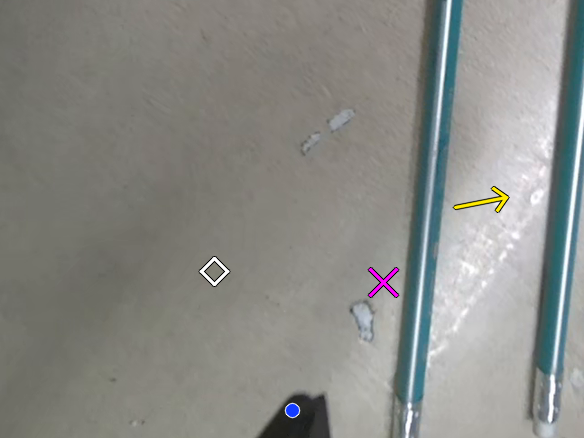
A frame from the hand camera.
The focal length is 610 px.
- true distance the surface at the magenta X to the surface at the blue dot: 0.071m
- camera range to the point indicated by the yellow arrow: 0.151m
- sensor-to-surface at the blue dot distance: 0.097m
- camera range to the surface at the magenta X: 0.163m
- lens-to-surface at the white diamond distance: 0.167m
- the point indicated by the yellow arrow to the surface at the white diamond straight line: 0.073m
